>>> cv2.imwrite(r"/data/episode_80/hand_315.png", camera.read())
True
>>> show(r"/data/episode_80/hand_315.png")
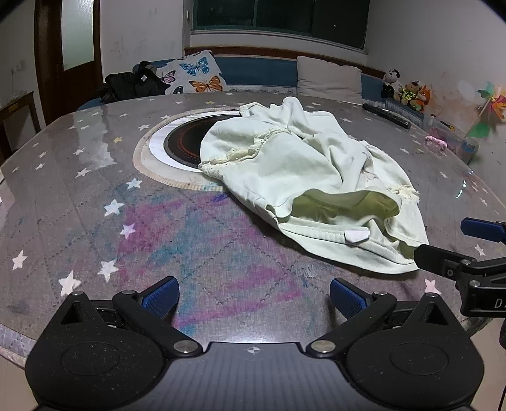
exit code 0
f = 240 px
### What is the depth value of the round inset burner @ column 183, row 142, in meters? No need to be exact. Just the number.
0.34

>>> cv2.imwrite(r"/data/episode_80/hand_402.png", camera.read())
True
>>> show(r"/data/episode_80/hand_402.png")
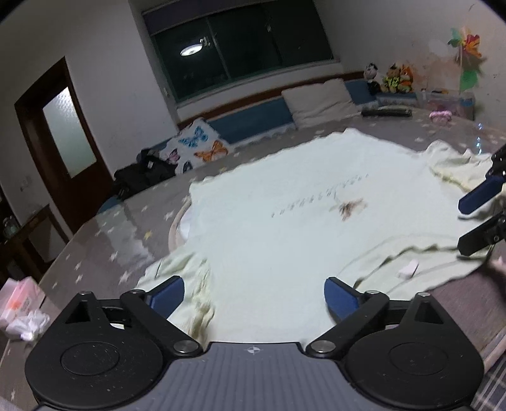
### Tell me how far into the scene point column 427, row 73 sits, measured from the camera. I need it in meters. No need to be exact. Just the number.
1.19

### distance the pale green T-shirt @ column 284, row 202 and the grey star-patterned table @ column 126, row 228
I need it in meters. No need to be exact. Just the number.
0.34

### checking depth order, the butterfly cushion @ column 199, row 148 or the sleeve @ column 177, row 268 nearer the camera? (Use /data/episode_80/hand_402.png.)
sleeve

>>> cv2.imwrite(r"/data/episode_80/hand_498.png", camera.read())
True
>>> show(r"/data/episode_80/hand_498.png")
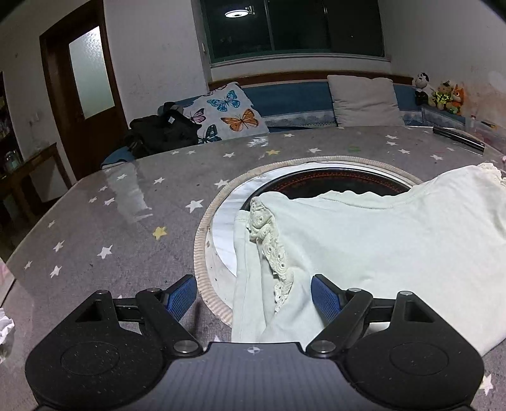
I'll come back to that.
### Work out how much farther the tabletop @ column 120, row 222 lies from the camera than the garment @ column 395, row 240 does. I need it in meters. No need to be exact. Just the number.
0.10

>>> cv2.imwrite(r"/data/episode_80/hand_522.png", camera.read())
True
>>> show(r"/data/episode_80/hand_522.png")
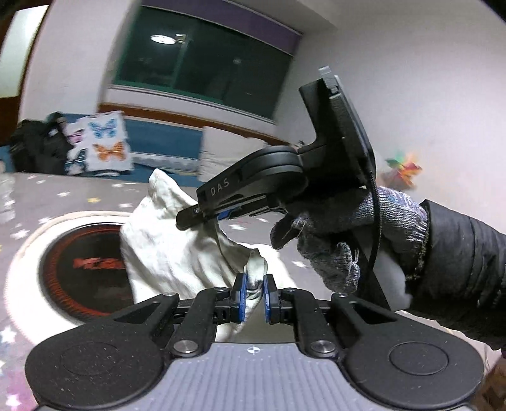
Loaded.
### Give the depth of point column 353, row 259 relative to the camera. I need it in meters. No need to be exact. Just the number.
0.17

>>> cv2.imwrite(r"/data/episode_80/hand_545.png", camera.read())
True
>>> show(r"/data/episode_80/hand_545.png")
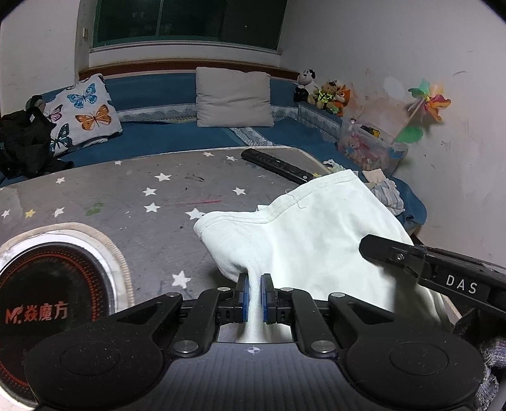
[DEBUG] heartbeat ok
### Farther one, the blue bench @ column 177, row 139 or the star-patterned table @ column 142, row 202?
blue bench

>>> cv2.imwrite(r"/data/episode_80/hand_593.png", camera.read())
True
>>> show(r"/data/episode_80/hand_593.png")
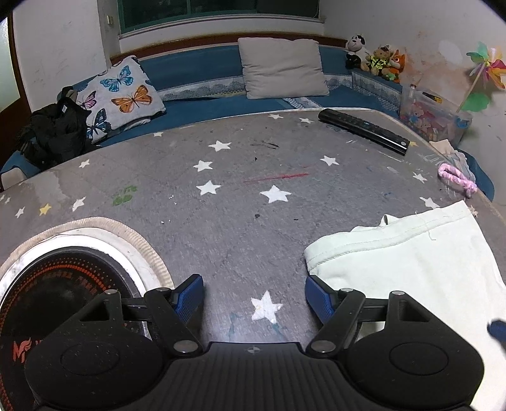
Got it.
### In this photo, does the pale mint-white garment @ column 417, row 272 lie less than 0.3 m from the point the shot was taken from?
Yes.

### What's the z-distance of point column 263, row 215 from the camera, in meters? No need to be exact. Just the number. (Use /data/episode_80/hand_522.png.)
0.62

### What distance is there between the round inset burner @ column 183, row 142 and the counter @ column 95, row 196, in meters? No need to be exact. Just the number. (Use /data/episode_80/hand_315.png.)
0.16

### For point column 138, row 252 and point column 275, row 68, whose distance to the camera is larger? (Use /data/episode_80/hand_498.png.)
point column 275, row 68

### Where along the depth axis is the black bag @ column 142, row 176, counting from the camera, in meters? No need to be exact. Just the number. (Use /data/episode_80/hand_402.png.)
1.49

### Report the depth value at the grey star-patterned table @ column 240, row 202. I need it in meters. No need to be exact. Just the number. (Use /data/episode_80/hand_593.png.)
0.23

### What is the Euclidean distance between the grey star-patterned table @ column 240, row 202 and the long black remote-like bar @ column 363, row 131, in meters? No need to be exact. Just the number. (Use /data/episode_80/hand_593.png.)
0.25

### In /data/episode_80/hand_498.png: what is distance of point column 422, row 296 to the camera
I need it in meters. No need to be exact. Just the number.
0.14

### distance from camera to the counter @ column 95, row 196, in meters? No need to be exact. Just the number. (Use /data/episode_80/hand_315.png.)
0.23

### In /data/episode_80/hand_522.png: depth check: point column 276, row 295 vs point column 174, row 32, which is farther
point column 174, row 32

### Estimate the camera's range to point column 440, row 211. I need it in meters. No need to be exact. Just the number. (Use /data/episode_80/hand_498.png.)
0.21

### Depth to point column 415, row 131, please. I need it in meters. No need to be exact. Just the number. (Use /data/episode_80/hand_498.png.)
0.47

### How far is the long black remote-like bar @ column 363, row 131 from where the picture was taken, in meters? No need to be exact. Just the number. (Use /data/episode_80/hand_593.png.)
0.33

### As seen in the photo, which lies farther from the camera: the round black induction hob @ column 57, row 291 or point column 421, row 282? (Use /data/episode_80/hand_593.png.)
round black induction hob @ column 57, row 291

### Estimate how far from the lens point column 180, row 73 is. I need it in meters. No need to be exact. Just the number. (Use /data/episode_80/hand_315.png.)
1.37

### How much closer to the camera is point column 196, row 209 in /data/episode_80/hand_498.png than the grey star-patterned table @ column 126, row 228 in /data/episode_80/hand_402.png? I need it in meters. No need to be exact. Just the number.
0.16

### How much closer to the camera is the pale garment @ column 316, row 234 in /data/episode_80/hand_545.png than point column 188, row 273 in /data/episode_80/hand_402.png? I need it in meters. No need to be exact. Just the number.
0.04

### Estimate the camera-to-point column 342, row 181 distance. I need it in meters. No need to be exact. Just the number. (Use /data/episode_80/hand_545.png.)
0.22

